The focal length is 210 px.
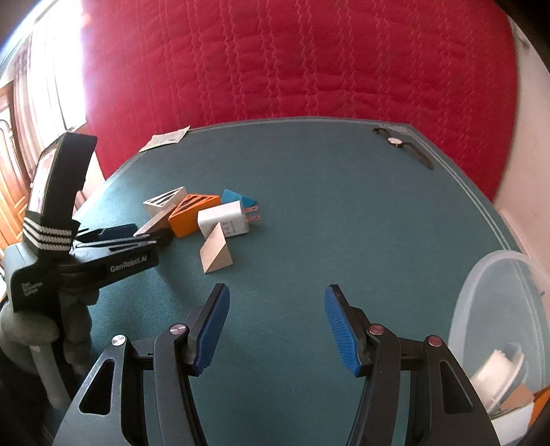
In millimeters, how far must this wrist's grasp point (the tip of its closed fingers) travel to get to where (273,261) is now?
56

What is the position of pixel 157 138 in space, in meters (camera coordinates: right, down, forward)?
(-0.355, -0.286, 0.523)

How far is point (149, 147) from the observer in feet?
1.608

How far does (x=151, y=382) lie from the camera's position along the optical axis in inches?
4.29

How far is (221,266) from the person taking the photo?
0.182 meters

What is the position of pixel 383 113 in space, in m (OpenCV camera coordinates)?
(0.292, -0.327, 0.458)

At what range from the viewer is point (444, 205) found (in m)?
0.214

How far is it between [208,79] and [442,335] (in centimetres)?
69.8

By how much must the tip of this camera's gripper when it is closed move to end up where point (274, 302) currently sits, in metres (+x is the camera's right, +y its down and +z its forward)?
(-0.002, 0.016, 0.026)

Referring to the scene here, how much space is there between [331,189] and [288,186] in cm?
5.3

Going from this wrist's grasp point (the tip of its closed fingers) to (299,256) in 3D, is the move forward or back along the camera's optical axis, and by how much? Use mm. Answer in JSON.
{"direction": "forward", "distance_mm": 56}

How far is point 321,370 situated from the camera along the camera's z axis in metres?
0.114

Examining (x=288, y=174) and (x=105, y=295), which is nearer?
(x=105, y=295)

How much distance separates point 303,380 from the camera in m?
0.111

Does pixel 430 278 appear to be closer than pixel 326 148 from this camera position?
Yes

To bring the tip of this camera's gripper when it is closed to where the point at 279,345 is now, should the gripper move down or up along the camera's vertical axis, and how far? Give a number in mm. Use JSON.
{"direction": "down", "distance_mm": 40}

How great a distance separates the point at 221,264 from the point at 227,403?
11.5 cm

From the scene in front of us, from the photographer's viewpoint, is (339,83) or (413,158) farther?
(339,83)

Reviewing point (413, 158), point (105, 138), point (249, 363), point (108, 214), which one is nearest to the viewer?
point (249, 363)

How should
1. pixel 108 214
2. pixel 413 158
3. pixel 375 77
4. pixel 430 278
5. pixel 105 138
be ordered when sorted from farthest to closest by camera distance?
pixel 105 138
pixel 375 77
pixel 413 158
pixel 108 214
pixel 430 278

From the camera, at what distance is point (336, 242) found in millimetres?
192

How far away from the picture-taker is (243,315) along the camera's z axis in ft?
0.490

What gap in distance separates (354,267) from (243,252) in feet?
0.328

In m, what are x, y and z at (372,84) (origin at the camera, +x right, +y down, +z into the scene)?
(0.252, -0.390, 0.412)

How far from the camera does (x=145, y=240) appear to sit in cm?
15.8

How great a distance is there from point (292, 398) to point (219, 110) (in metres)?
0.646

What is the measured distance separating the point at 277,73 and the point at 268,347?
587 millimetres
